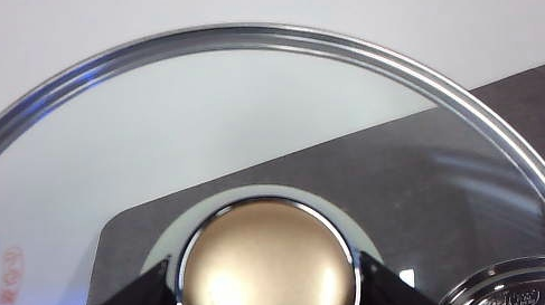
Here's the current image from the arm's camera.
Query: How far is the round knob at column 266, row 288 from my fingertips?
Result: 0.030 m
